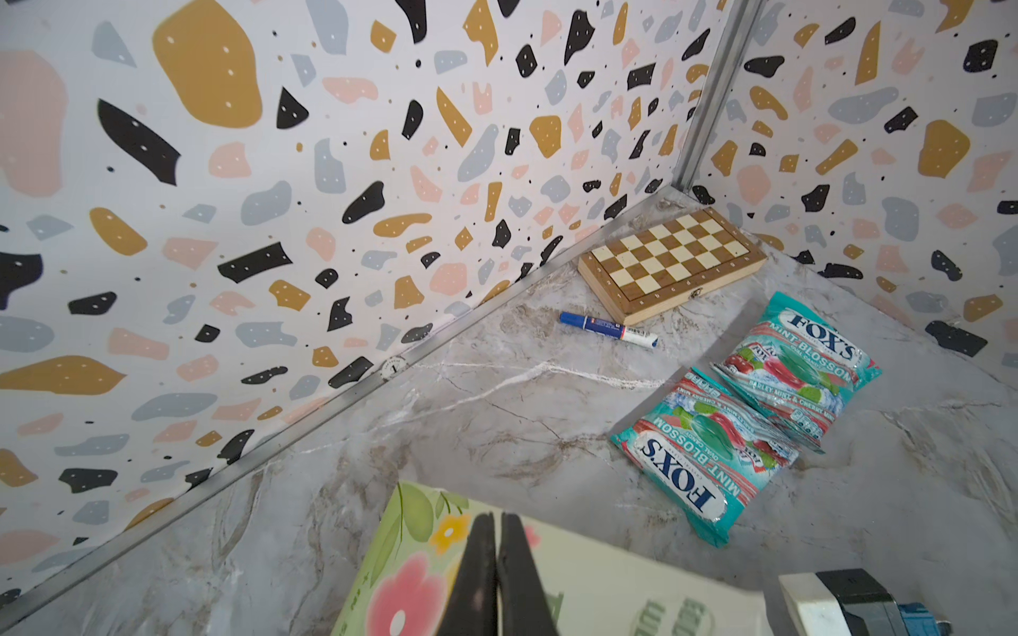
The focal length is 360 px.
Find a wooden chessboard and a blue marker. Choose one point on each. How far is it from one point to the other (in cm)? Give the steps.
Wooden chessboard: at (652, 270), depth ≈ 50.9 cm
Blue marker: at (588, 323), depth ≈ 48.4 cm
Offset in the image plane ≈ 12.1 cm
Depth offset = 50.9 − 48.4 = 2.5 cm
Distance = √(offset in the image plane² + depth offset²) = √(12.1² + 2.5²) = 12.4 cm
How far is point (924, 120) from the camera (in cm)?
42.5
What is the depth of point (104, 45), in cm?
19.7
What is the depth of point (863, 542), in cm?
34.8
